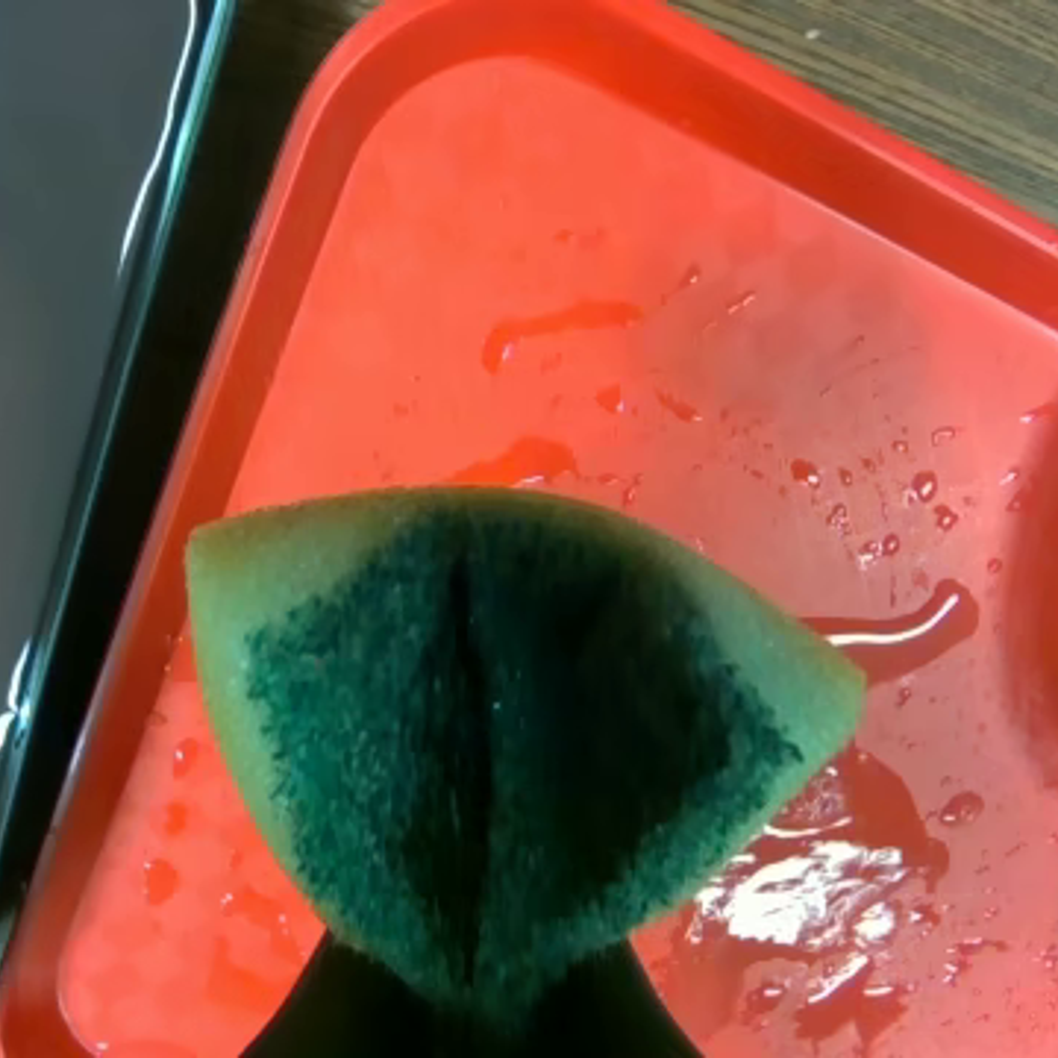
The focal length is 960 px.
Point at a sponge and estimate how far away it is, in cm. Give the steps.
Location: (521, 706)
Edges: (288, 869), (633, 524)
Size in the image = sqrt((633 - 288)^2 + (869 - 524)^2) = 488 px
Actual size ≈ 3.7 cm
Depth = focal length * actual size / size in the image = 960 * 3.7 / 488 = 7.3 cm
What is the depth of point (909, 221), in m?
0.206
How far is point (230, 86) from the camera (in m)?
0.178
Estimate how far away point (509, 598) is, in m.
0.074
